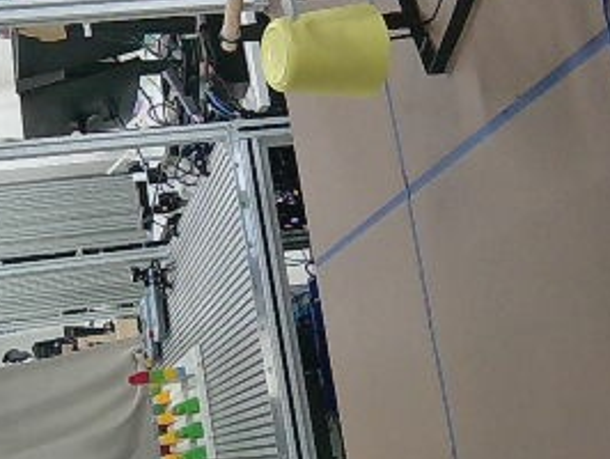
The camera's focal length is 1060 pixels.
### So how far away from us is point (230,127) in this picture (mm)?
2115

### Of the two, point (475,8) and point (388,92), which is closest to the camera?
point (475,8)

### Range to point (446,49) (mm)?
895

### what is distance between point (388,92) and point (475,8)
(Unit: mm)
231

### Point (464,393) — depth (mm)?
967

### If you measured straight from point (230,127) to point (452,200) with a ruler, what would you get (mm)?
1223

